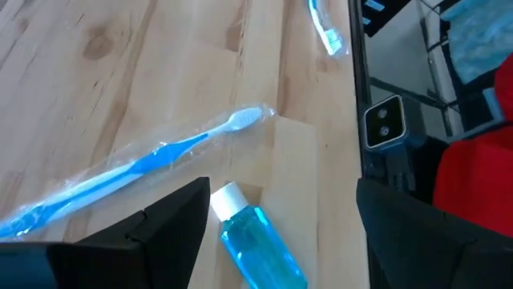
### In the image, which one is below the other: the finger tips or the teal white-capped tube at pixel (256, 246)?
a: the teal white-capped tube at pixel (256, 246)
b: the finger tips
a: the teal white-capped tube at pixel (256, 246)

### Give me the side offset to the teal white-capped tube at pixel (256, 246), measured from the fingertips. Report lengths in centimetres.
left 1.1 cm

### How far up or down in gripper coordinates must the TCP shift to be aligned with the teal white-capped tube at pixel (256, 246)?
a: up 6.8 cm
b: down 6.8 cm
b: down 6.8 cm

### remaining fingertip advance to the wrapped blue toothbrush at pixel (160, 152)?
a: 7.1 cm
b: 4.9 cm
a: 7.1 cm

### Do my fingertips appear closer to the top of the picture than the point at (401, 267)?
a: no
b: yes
b: yes

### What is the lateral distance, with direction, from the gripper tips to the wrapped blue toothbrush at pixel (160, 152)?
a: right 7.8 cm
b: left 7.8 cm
b: left 7.8 cm

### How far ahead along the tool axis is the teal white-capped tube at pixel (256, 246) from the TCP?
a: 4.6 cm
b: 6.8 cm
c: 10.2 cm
a: 4.6 cm

